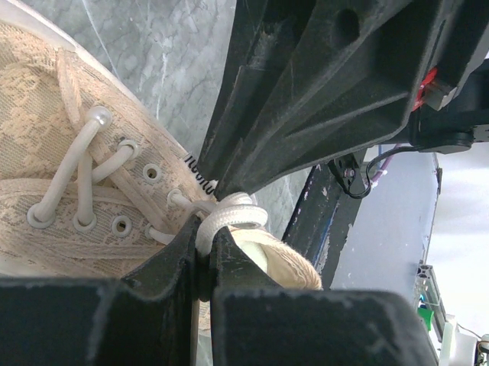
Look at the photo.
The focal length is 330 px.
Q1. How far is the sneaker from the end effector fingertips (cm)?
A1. The sneaker is 6.6 centimeters away.

